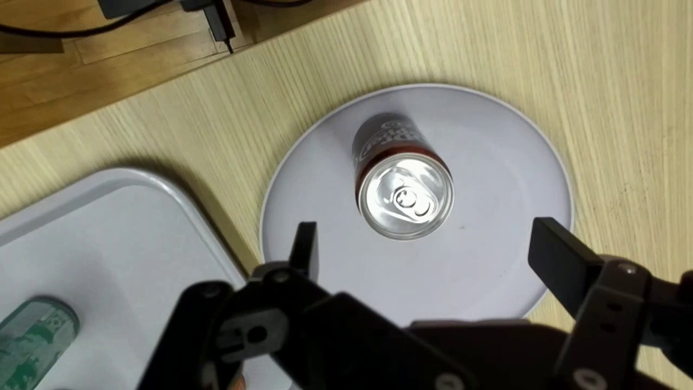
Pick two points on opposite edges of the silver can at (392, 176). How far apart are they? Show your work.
Physical size ≈ 5.2 cm
Endpoints: (356, 180), (448, 171)
Size in the image = √((448 - 356)² + (180 - 171)²) = 92 px
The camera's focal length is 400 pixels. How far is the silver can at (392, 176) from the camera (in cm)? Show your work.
Depth = focal length · physical size / size in the image = 400 · 5.2 / 92 = 22.6 cm
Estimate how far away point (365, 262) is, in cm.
36.0
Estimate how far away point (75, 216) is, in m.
0.337
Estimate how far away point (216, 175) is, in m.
0.330
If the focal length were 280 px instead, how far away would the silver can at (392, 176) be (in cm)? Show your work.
Depth = focal length · physical size / size in the image = 280 · 5.2 / 92 = 15.8 cm
